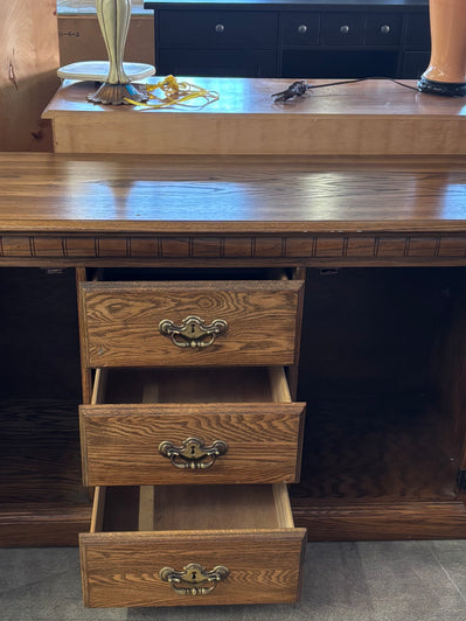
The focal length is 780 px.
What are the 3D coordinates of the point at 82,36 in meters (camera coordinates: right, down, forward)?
(-0.68, -1.24, 3.50)

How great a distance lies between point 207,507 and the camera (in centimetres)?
137

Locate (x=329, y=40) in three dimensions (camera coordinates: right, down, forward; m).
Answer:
(0.40, -1.12, 3.22)

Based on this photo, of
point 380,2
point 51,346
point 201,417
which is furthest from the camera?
point 380,2

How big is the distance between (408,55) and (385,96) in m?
1.79

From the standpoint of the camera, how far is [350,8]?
3.15m

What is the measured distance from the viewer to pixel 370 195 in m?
1.33

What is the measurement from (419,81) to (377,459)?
2.78ft

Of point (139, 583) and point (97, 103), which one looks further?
point (97, 103)

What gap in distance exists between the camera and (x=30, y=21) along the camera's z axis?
5.62 ft

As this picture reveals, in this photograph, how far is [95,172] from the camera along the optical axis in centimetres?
141

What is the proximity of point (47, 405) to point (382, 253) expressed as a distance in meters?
0.89

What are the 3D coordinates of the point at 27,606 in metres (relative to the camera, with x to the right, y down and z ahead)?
(-0.37, 0.53, 1.37)

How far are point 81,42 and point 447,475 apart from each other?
2716 mm

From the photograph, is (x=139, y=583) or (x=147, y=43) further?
(x=147, y=43)

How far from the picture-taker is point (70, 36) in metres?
3.49

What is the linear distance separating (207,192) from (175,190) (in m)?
0.05

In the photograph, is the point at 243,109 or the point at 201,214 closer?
the point at 201,214

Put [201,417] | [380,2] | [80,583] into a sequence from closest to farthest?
[201,417] < [80,583] < [380,2]

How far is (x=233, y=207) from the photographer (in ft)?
4.12

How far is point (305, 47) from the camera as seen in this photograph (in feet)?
10.6

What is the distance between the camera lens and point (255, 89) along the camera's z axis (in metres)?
1.71

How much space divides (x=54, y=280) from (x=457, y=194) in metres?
0.84
